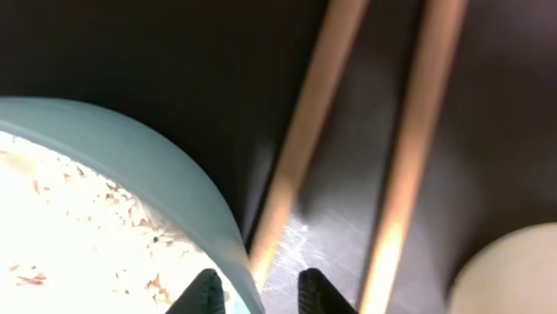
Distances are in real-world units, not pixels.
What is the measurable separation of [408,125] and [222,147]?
5.1 cm

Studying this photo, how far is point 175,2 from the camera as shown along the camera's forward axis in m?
0.088

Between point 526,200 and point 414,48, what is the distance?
58mm

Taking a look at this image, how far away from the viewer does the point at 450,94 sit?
9.9 cm

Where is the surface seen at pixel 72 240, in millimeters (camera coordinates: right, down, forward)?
(-58, 23, 99)

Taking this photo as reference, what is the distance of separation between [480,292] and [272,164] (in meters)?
0.074

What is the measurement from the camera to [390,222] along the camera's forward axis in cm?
11.3

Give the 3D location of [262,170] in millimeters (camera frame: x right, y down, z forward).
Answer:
(-5, 4, 106)

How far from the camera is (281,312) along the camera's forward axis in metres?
0.126

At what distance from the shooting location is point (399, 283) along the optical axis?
123 mm

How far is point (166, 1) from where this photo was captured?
0.289 feet

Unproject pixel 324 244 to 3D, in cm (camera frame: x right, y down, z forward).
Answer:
(1.4, 2.7, 11.6)

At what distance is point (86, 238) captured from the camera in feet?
0.325

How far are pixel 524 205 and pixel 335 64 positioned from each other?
2.81 inches

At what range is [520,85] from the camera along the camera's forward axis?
0.323 ft

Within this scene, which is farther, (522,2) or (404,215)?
(404,215)

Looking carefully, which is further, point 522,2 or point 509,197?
point 509,197

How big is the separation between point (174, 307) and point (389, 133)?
69mm

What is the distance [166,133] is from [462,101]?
0.080 m

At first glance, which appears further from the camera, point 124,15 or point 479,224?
point 479,224

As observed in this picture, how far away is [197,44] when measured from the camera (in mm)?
92
